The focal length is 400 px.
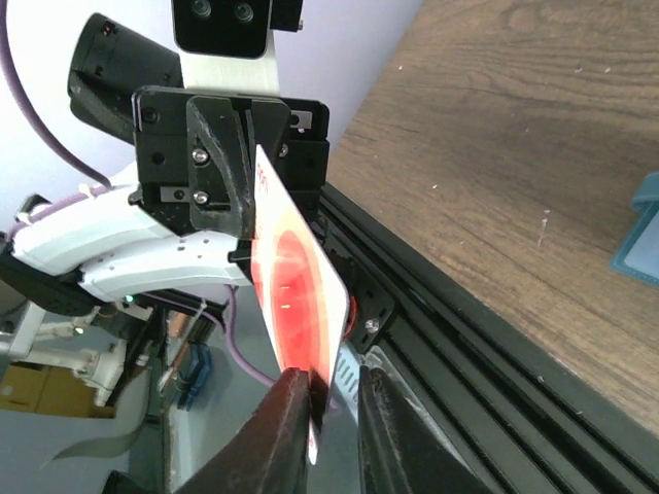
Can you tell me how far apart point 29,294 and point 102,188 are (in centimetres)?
18.1

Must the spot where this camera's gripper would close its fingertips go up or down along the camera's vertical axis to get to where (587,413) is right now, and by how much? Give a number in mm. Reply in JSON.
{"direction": "down", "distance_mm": 71}

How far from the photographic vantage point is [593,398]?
9.92 inches

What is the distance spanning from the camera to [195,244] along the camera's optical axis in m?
0.425

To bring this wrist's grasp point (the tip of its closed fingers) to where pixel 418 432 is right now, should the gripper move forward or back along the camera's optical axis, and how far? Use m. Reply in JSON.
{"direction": "back", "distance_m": 0.032}

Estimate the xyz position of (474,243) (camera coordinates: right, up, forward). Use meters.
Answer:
(0.137, 0.003, 0.374)

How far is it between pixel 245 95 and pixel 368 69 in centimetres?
56.9

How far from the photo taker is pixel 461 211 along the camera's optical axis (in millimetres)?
400

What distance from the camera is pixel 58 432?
2950 mm

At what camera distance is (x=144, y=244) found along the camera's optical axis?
436 millimetres

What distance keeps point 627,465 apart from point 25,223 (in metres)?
0.538

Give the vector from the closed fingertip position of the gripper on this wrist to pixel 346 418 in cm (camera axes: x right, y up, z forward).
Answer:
(1.8, -14.4, 32.0)

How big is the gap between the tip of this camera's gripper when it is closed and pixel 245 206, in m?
0.078

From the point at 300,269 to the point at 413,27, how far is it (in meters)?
0.645

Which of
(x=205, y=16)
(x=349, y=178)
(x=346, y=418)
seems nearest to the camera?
(x=205, y=16)

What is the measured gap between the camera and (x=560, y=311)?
11.36 inches

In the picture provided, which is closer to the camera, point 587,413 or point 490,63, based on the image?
point 587,413

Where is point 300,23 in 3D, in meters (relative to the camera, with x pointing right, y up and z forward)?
(-0.013, 0.108, 0.192)

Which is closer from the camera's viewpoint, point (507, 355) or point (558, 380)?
point (558, 380)

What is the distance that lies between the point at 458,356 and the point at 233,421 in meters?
0.403

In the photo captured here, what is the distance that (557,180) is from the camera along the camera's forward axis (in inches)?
12.93

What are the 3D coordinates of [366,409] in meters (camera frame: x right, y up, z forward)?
(0.008, -0.032, 0.078)

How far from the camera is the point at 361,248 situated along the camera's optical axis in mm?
513

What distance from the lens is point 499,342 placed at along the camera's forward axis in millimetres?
316

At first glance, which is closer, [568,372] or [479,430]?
[568,372]

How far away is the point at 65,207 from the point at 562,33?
51.0 cm

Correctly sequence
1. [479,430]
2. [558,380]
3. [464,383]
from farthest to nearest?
[464,383]
[479,430]
[558,380]
